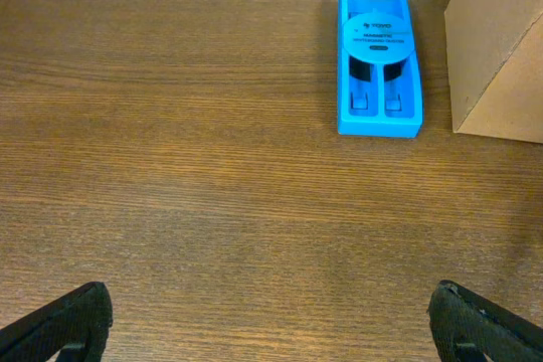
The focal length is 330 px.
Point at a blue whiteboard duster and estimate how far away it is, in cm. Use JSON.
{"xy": [379, 75], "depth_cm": 22.2}
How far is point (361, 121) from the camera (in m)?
0.211
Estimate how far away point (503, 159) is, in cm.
21.3
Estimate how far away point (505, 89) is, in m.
0.182
